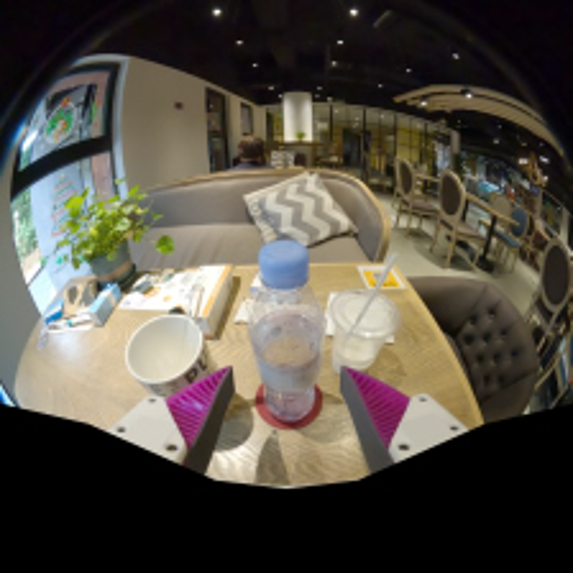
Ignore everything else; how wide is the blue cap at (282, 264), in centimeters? 3.0 cm
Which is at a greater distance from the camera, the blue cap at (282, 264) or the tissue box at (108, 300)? the tissue box
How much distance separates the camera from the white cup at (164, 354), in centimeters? 22.2 cm
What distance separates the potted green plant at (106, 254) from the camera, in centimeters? 41.2 cm
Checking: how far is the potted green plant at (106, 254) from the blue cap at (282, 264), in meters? 0.533 m
